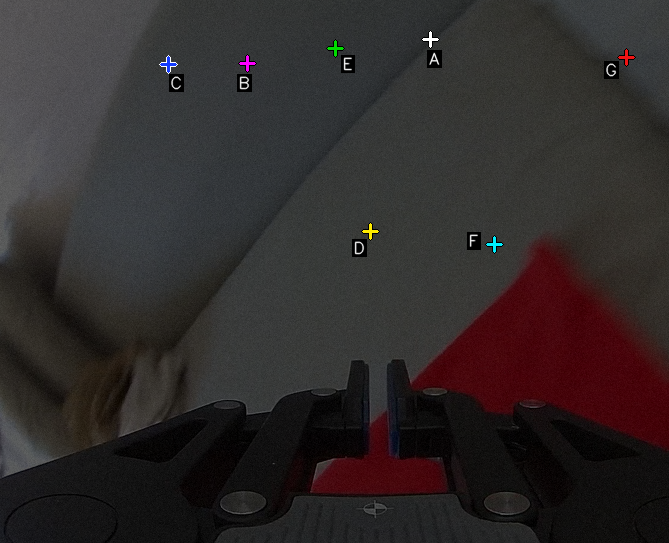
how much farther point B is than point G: 222 millimetres
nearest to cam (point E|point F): point F
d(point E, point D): 188 millimetres
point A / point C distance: 280 millimetres
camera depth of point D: 310 millimetres
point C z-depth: 429 millimetres
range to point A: 344 millimetres
